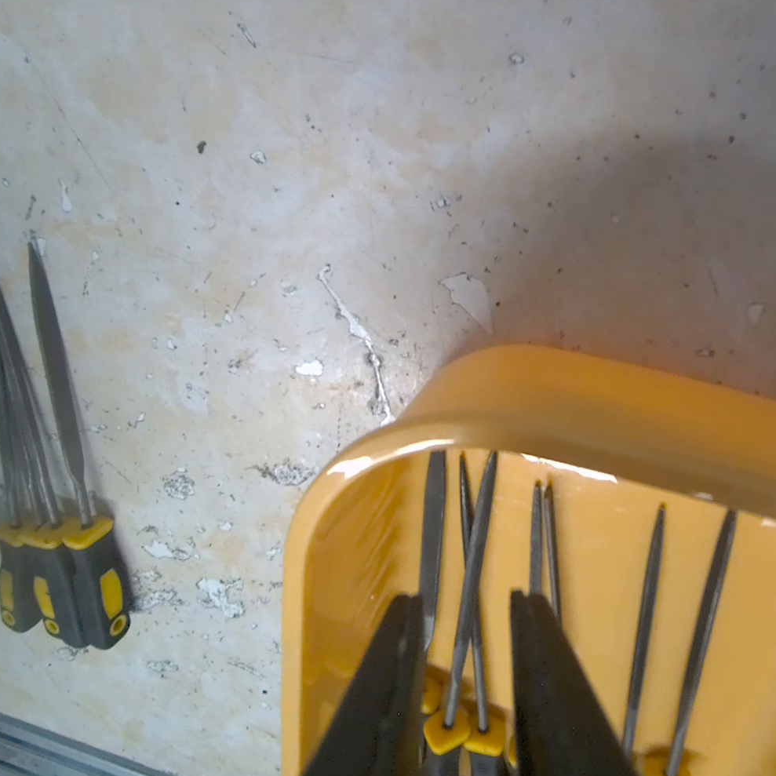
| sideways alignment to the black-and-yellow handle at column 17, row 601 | 21.1 centimeters to the left |
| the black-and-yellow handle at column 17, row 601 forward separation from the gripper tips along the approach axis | 10.6 centimeters |
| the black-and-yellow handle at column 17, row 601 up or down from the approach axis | down |
